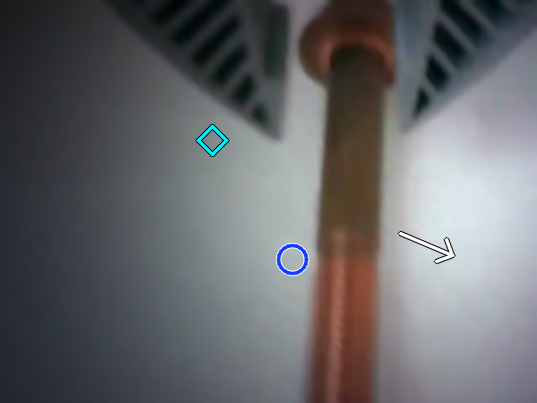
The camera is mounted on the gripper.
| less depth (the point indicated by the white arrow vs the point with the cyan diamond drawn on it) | point with the cyan diamond drawn on it |
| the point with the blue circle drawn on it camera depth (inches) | 7 |
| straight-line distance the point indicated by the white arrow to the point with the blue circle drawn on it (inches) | 3 |
